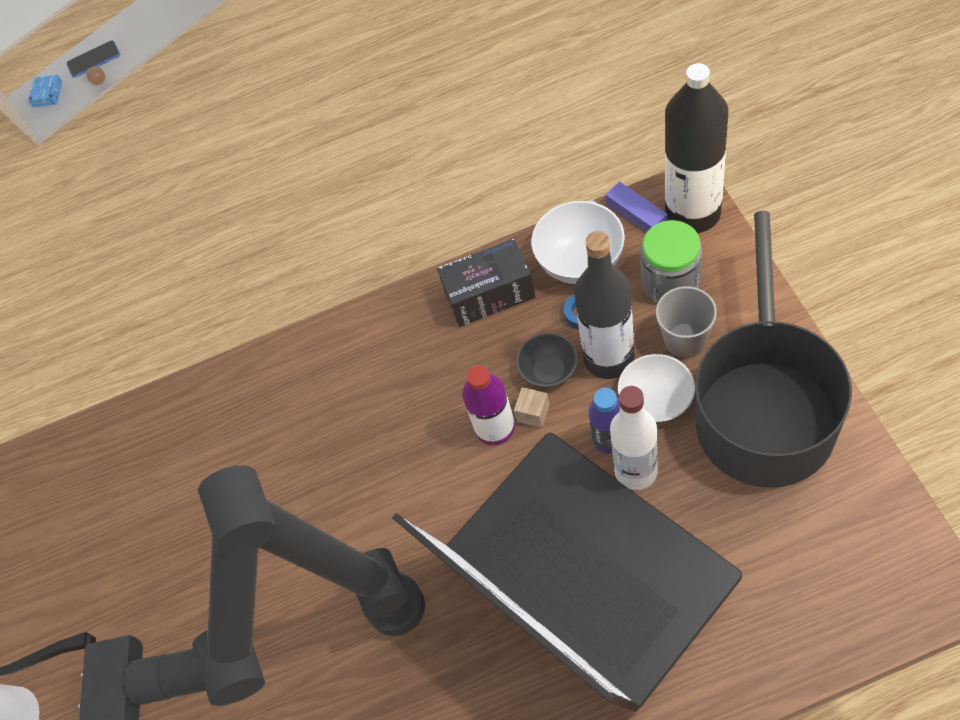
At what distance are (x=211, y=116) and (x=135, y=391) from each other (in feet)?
4.321

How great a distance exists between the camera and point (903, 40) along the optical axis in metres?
2.567

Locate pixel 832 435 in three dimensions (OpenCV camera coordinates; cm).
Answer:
(45.0, 9.6, 135.7)

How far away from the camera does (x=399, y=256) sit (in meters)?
2.487

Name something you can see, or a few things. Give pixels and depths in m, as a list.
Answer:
- block (634,207): 1.683 m
- bottle (488,406): 1.447 m

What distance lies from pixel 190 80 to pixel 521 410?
1795mm

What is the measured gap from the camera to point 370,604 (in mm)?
1317

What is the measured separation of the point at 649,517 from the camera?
1.448 m

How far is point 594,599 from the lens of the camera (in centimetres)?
140.6

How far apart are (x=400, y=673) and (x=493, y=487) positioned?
286 millimetres

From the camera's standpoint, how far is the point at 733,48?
2.637 metres

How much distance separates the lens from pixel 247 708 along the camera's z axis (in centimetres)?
141.9

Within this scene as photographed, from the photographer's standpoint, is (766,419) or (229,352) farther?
(229,352)

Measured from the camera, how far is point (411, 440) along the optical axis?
1574mm

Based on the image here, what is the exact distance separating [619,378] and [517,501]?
0.244 metres

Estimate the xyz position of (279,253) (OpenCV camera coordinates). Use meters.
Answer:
(-0.480, -0.255, 2.546)

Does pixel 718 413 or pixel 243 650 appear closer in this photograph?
pixel 243 650

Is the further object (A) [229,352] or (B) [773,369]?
(A) [229,352]
